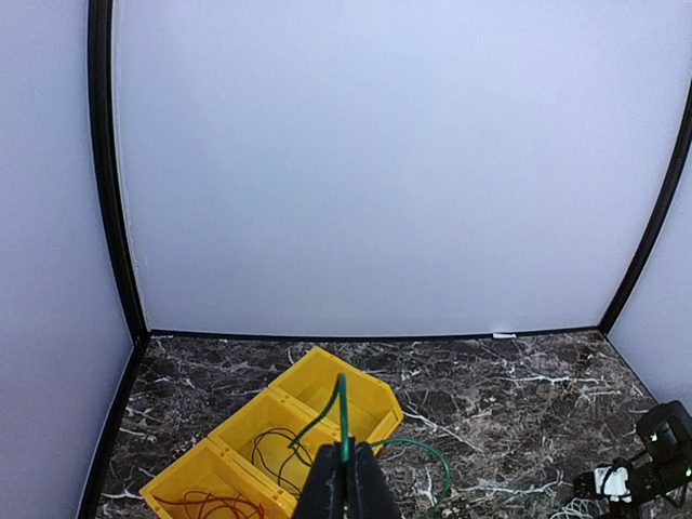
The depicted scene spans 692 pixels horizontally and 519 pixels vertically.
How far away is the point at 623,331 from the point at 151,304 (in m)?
1.193

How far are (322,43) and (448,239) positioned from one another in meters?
0.411

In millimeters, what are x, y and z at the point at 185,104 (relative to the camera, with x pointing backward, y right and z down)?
(-499, -230, -238)

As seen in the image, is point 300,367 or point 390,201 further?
point 390,201

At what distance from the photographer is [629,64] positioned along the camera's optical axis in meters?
0.512

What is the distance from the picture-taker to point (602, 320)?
0.877 metres

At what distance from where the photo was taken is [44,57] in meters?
0.306

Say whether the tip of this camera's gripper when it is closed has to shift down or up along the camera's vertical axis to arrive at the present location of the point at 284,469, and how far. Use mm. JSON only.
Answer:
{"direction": "down", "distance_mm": 245}

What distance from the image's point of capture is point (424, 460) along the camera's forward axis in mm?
508

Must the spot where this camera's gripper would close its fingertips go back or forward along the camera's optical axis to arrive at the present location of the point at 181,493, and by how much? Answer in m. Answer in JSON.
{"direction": "forward", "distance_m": 0.302}

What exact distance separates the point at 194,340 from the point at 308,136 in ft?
1.437

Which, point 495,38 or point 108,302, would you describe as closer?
point 495,38

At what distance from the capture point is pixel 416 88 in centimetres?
52.8

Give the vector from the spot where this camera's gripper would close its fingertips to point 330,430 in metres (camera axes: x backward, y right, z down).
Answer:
(-0.369, -0.011, 0.173)

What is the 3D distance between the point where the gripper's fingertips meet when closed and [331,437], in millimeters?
404

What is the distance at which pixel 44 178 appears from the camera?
362mm

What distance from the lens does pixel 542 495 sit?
441 millimetres

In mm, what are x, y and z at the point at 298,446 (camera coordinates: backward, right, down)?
(-506, -57, 276)

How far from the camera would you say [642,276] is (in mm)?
765

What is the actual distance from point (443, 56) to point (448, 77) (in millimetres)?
34

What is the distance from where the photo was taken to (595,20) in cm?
46.7

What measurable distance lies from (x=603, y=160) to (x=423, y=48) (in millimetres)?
464

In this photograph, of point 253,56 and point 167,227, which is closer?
point 253,56

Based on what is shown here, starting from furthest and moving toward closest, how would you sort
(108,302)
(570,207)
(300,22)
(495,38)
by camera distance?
(570,207) → (108,302) → (495,38) → (300,22)

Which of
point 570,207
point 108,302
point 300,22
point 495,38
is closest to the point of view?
point 300,22

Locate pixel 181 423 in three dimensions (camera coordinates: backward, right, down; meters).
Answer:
(-0.515, -0.247, 0.257)

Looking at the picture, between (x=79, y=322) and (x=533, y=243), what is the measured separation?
0.854 m
